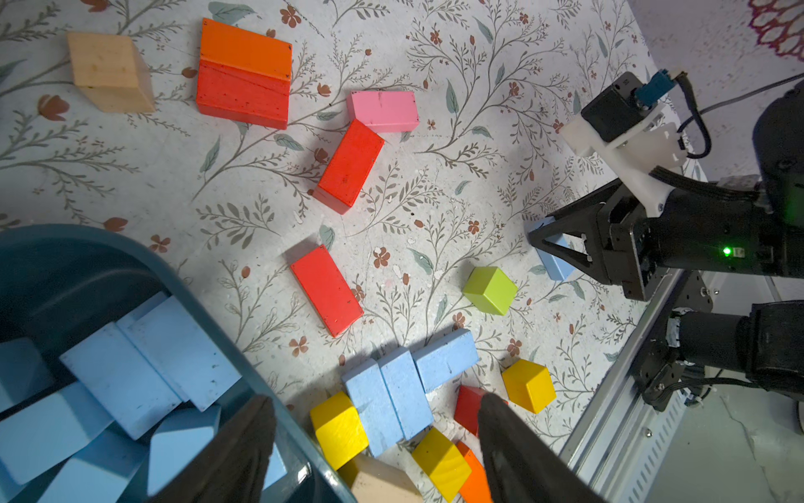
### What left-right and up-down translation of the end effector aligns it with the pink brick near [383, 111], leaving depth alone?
0.0 cm right / 7.8 cm up

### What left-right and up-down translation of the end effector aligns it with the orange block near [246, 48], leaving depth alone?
9.5 cm left / 11.6 cm up

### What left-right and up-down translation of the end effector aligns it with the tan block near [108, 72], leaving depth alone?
15.3 cm left / 10.0 cm up

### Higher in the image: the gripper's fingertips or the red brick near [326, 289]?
the red brick near [326, 289]

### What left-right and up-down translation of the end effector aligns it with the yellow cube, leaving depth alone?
2.9 cm left / 10.1 cm down

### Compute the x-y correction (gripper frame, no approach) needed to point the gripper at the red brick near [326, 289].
4.1 cm left / 2.9 cm down

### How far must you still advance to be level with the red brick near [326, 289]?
10.7 cm

